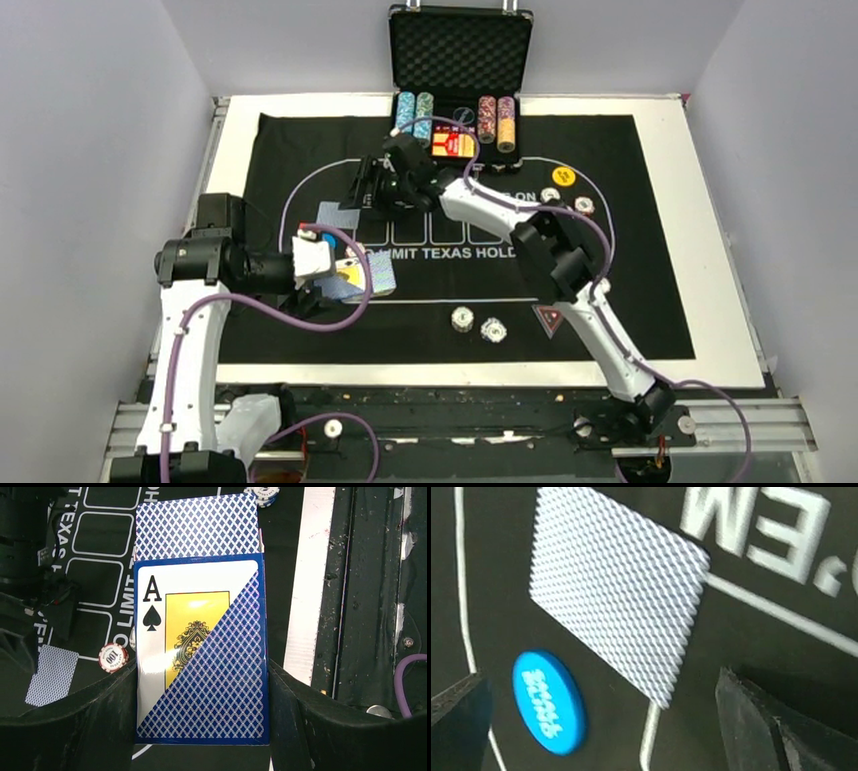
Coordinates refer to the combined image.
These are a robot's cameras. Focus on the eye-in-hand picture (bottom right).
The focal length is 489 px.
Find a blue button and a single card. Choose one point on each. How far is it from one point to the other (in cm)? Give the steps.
Blue button: pixel (548, 703), depth ≈ 22.5 cm
Single card: pixel (615, 599), depth ≈ 18.0 cm
Gap across the image ≈ 5.6 cm
Depth gap = 22.5 − 18.0 = 4.5 cm
Straight-line distance = √(gap across the image² + depth gap²) = √(5.6² + 4.5²) = 7.2 cm
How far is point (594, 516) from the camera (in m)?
0.18
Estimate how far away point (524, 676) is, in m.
0.24
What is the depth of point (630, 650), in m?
0.18
